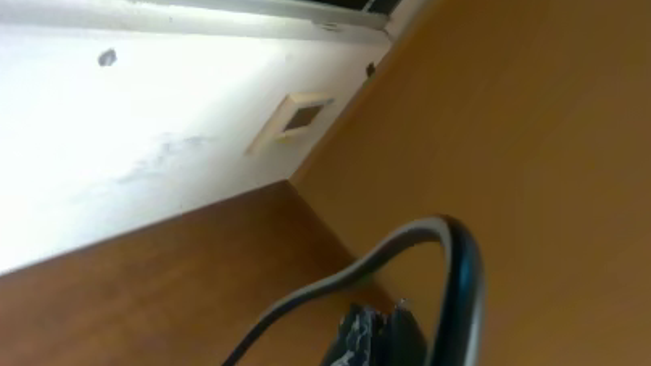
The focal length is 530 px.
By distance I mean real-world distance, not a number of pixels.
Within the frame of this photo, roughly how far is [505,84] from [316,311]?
0.491m

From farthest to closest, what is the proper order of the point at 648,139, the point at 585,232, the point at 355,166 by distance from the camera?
the point at 355,166
the point at 585,232
the point at 648,139

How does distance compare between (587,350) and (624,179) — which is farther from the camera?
(587,350)

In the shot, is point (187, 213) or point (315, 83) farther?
point (187, 213)

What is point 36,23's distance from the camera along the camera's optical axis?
408mm

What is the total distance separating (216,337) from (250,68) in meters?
0.374

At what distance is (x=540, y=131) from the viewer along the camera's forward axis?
80.5cm

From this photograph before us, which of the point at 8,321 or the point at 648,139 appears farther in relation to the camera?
the point at 648,139

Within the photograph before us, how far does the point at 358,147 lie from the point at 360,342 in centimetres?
92.5

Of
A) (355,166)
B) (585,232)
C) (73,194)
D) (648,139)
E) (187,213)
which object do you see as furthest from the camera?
(355,166)

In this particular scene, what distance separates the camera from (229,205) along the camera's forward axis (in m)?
0.964

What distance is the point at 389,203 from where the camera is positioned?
98.6 cm

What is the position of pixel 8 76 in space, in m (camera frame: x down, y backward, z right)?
(-0.083, -0.431, -0.243)

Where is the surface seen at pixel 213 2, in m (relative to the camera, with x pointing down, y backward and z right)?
(-0.186, -0.543, -0.113)

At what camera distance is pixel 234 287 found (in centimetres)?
83.9

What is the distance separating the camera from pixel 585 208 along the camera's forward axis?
0.789 metres

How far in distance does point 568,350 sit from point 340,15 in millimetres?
659

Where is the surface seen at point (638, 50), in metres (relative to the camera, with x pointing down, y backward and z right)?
(-0.192, -0.702, 0.457)

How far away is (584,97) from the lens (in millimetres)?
758

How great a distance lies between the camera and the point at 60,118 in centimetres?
50.8

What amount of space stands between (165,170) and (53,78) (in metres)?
0.272

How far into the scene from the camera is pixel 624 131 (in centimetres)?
73.6

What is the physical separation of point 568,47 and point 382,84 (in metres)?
0.328
